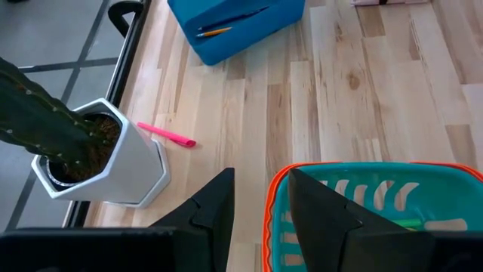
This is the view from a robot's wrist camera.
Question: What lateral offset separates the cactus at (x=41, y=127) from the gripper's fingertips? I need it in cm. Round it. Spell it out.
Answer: left: twenty-two centimetres

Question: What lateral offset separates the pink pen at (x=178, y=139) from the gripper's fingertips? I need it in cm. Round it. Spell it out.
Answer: left: thirteen centimetres

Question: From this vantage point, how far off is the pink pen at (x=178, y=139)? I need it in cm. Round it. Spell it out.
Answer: forty-five centimetres

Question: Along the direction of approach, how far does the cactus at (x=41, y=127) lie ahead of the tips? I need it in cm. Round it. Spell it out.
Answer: fourteen centimetres

